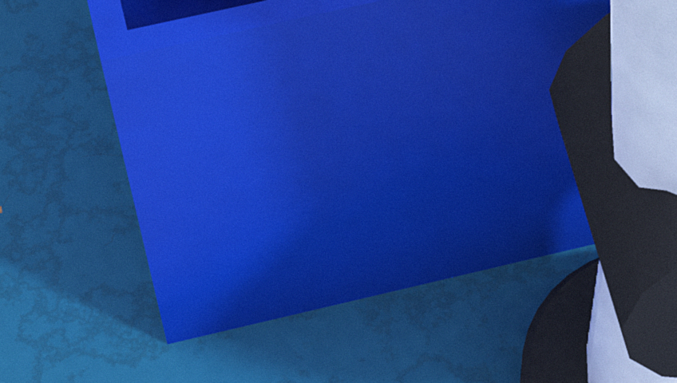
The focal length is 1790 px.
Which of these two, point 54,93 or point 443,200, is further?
point 54,93

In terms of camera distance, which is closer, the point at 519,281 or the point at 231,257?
the point at 231,257

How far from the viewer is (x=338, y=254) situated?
859 mm

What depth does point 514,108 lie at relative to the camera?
2.625 feet

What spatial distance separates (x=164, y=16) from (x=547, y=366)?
12.58 inches

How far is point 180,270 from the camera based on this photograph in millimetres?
838

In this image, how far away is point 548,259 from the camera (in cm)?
90.6

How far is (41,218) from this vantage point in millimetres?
934

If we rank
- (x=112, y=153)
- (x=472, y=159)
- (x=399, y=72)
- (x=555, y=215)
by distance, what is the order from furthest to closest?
1. (x=112, y=153)
2. (x=555, y=215)
3. (x=472, y=159)
4. (x=399, y=72)

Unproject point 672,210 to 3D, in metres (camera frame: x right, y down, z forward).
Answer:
(0.121, 0.007, 0.649)

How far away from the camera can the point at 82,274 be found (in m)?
0.912

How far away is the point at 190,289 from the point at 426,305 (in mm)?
122

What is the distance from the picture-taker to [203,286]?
0.853 meters

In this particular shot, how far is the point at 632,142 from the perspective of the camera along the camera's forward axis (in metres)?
0.651

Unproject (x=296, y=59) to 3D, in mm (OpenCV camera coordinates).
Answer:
(-17, -54, 736)

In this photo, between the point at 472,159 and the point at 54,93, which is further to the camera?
the point at 54,93

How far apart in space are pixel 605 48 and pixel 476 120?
112mm

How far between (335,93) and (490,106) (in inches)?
3.03

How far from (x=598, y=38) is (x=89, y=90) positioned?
367 millimetres

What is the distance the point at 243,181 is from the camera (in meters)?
0.794

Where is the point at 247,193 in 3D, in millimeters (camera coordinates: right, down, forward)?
(-41, 1, 802)

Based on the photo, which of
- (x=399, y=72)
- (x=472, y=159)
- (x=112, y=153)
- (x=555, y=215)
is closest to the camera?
(x=399, y=72)

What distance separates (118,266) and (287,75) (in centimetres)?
21.3
